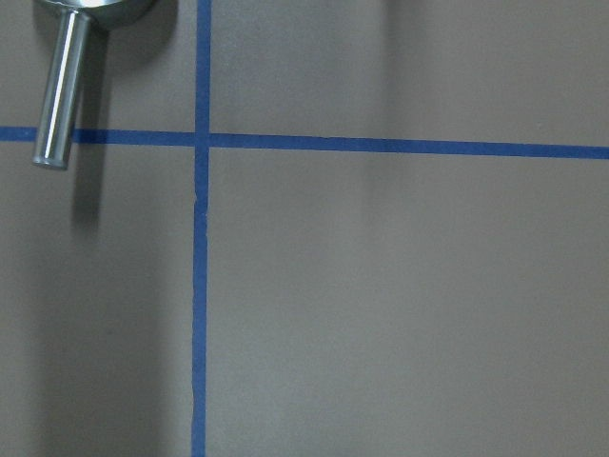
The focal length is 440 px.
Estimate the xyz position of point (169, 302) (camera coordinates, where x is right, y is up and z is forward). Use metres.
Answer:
(-0.097, -0.054, 0.315)

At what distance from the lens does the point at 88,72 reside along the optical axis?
30.5 cm

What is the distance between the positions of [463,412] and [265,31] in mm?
325

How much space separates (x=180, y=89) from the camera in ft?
1.025

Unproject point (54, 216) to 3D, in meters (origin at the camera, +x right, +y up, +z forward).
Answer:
(-0.174, 0.007, 0.305)

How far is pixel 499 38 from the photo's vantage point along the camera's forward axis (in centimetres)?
33.9

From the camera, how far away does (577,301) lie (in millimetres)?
351

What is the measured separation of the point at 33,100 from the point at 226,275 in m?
0.179

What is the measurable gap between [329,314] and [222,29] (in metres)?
0.221

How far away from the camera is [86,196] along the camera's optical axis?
307 mm

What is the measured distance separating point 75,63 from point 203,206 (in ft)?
0.386

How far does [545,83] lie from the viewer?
34.4 centimetres

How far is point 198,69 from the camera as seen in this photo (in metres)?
0.314

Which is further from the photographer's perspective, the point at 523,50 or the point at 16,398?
the point at 523,50

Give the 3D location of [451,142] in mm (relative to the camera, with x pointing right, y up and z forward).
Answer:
(111, 65, 336)

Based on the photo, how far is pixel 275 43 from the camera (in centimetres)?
32.0

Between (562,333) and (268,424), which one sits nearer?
(268,424)

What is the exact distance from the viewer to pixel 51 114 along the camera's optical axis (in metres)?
0.252

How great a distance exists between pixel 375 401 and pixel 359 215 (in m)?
0.142

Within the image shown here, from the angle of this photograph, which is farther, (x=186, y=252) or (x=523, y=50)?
(x=523, y=50)

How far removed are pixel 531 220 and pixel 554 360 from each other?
114 mm
